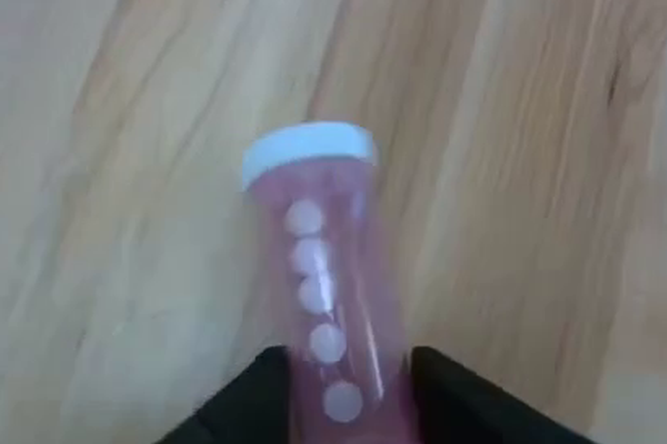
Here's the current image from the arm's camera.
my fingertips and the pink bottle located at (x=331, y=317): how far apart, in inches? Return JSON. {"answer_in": 0.7}
